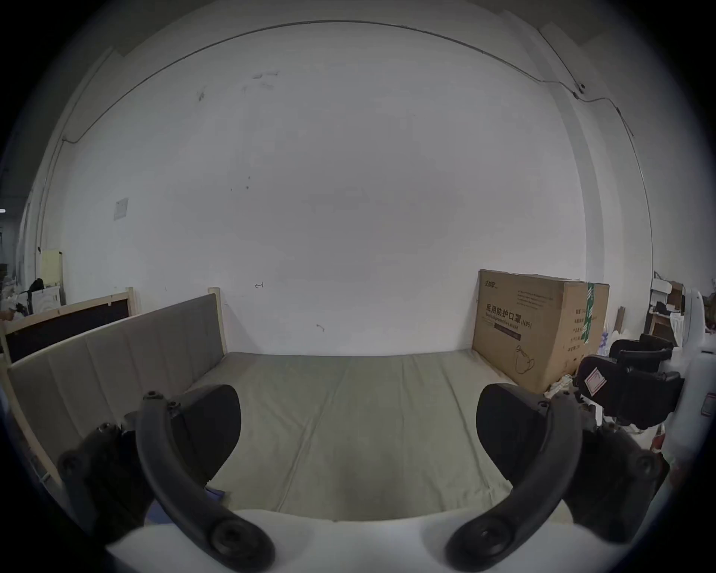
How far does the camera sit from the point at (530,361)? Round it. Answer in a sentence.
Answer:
Looking through the camera, the point at (530,361) is about 0.69 m away.
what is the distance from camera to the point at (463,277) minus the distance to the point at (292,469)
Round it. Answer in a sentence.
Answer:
From the viewpoint, the point at (463,277) is farther than the point at (292,469) by approximately 0.74 m.
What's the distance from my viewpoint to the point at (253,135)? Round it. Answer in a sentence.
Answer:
The point at (253,135) has a depth from the camera of 0.93 m.
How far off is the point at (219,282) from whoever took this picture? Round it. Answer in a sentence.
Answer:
The z-distance from the camera to the point at (219,282) is 1.04 m.
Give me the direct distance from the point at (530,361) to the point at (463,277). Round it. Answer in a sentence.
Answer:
Taking depth into account, the point at (530,361) and the point at (463,277) are 0.60 m apart.
